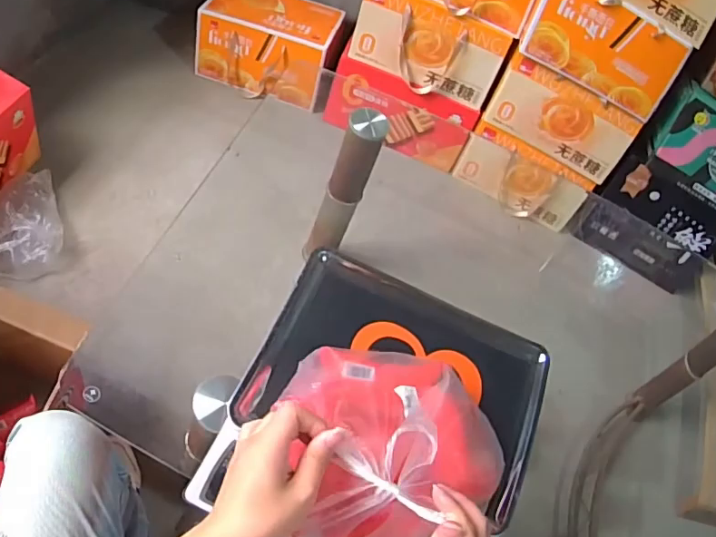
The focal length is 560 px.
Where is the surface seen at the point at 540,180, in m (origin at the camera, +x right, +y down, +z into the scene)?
(0.547, -0.228, 1.565)

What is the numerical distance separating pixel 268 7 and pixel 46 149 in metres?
0.758

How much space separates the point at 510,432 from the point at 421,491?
24.8 cm

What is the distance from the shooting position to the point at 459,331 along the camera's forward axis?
69.1 centimetres

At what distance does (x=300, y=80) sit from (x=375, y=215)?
0.451 m

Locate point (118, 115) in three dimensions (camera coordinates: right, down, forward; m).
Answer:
(-0.659, -0.427, 1.410)

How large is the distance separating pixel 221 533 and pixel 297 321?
297mm

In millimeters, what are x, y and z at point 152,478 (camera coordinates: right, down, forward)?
(-366, 420, 983)

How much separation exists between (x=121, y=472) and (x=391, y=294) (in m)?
0.386

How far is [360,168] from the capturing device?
1.097 meters

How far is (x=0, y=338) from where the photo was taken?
0.806 metres

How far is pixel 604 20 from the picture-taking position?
1.140 meters

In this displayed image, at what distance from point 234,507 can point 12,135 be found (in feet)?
3.756

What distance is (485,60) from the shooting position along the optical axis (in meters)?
1.363

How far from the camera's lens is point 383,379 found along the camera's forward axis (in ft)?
1.789

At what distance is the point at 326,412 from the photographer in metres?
0.479

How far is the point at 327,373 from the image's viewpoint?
0.536 m

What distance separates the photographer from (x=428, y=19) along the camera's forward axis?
4.271 ft
